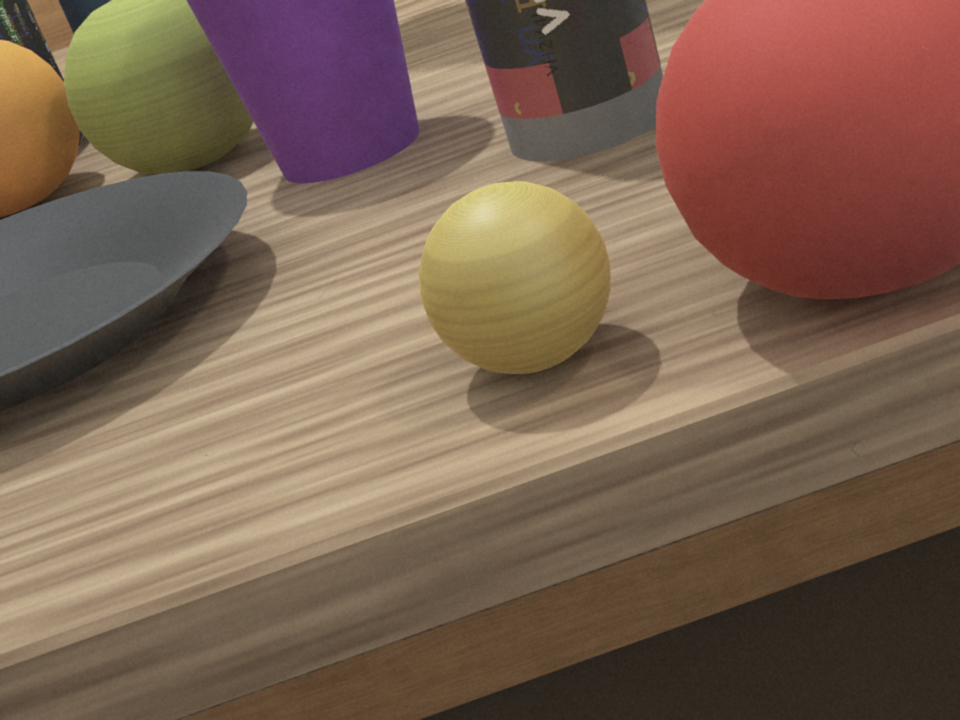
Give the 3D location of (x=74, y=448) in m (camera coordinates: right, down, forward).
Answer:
(-0.105, 0.023, 0.321)

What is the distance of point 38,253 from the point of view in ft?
1.48

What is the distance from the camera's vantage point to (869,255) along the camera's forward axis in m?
0.24

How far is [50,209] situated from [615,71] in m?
0.22

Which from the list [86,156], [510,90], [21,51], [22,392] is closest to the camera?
[22,392]

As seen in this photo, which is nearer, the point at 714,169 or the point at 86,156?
the point at 714,169

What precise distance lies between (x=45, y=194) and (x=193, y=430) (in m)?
0.28

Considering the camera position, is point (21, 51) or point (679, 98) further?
point (21, 51)

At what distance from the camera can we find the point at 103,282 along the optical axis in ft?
1.38

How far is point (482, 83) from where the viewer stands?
1.683ft

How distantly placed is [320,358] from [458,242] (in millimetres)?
77

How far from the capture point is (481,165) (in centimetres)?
42.1

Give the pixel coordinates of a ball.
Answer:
(514, 277)

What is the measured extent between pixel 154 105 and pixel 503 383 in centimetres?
26.5

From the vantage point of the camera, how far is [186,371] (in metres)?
0.34

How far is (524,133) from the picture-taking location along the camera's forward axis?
1.329ft

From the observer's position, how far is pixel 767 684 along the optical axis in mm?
1215

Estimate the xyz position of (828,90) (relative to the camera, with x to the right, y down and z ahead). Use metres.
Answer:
(0.063, -0.049, 0.225)
